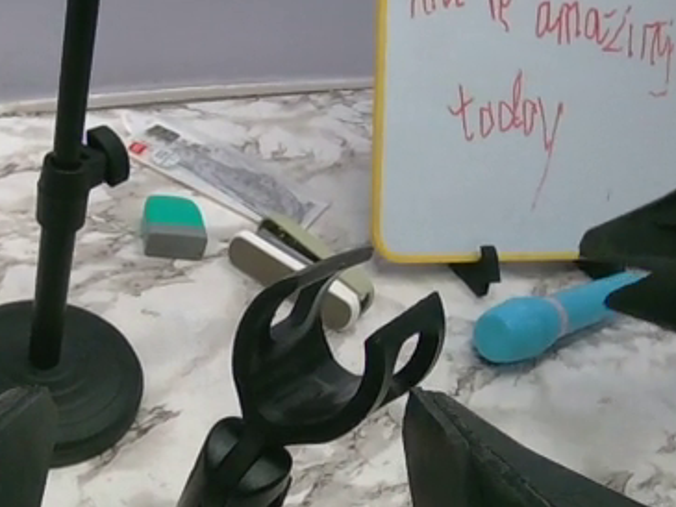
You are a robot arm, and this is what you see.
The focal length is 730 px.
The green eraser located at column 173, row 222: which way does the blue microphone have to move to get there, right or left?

left

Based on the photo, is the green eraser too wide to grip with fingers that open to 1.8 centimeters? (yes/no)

yes

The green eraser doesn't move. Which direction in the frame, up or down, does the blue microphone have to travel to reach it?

up

